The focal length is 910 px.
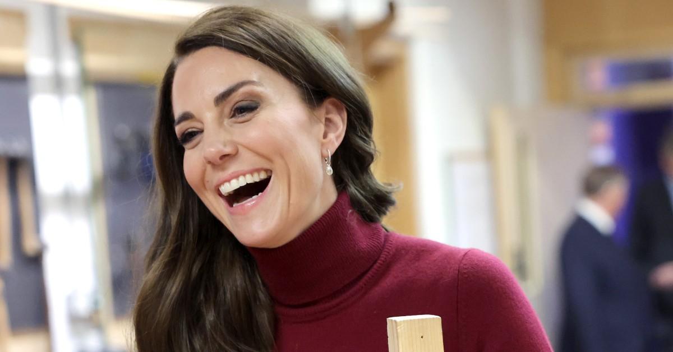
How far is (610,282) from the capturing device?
4.83 m

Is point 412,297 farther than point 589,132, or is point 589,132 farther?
point 589,132

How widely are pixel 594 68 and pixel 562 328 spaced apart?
6.08 ft

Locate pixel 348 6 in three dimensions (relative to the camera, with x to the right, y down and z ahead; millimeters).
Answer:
(41, -582, 3131)

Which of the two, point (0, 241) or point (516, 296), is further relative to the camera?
point (0, 241)

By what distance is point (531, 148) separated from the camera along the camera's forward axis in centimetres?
539

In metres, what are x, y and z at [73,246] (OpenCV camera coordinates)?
(-0.84, 0.22, 2.92)

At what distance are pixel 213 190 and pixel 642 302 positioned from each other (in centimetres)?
422

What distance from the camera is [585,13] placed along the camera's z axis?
6059mm

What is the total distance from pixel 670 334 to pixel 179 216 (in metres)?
4.26

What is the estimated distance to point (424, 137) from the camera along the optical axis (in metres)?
4.73

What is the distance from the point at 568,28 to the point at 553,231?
143 centimetres

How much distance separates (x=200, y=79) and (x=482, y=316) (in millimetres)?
493

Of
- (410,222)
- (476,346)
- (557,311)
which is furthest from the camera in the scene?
(557,311)

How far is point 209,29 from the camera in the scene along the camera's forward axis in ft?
4.16

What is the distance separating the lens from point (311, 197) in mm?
1261

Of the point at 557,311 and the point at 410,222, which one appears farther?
the point at 557,311

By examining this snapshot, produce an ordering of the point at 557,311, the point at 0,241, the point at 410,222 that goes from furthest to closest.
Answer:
the point at 557,311 → the point at 410,222 → the point at 0,241

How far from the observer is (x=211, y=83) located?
1.22 meters

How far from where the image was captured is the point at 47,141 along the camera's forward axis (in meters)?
2.85

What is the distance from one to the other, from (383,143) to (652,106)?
11.5ft

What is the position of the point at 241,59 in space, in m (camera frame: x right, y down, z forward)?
(-0.13, -0.16, 1.24)

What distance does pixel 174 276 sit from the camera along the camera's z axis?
1.45 m
